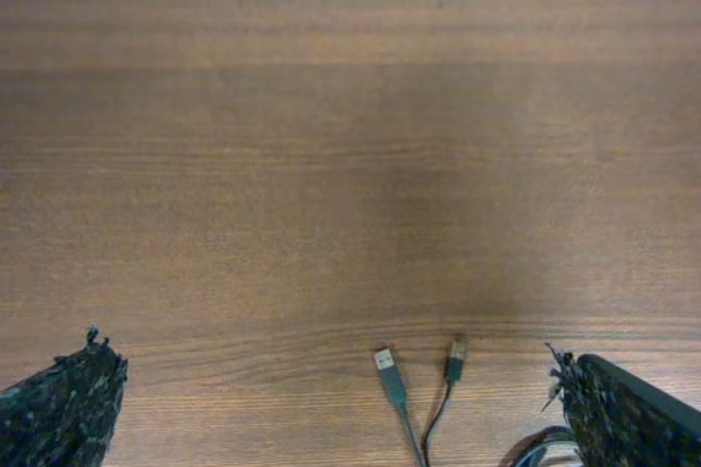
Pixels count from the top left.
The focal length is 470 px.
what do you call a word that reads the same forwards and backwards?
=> it's called a palindrome.
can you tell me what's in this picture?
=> a wooden surface seen from above, with a couple of dark cables ending in metal connectors near the bottom and a dark, frayed-looking gripper finger at each lower corner.
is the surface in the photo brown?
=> yes, it's brown
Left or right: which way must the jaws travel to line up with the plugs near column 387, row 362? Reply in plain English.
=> The plugs near column 387, row 362? right.
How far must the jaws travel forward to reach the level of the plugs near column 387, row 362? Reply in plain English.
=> 7.8in in the pointing direction.
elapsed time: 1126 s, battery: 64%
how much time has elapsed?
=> 1126 seconds have elapsed.
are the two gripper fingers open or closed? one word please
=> open
